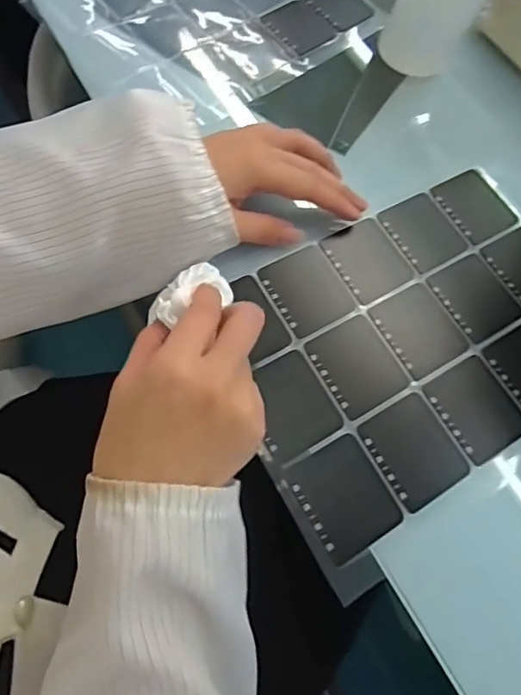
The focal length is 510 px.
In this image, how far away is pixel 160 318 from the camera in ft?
0.93

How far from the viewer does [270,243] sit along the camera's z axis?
345 millimetres

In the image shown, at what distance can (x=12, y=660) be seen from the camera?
0.983ft

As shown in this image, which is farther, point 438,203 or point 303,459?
point 438,203

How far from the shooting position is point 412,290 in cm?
36.2

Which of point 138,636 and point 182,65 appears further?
point 182,65

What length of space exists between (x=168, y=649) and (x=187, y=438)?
3.55 inches

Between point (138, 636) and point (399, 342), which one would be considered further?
point (399, 342)

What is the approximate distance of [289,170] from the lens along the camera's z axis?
0.32 metres

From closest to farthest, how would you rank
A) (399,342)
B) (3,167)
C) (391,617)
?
(3,167) → (399,342) → (391,617)

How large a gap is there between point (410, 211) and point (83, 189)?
29.3cm

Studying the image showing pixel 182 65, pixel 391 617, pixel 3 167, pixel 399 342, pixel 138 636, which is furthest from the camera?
pixel 391 617

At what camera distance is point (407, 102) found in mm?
522

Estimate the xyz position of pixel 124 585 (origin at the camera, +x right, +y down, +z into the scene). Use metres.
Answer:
(-0.061, 0.102, 0.235)

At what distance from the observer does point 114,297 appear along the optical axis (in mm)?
330

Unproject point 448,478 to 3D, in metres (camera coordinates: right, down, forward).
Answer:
(0.109, 0.074, 0.325)

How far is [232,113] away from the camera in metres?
0.39

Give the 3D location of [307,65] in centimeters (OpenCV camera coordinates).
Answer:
(4.1, -24.5, 41.3)

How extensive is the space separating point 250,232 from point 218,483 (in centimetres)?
15.8

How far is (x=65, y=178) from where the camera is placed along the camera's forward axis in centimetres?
28.8

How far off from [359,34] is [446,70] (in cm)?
10.8

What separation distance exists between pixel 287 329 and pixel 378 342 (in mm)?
61

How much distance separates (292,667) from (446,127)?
52.9 cm
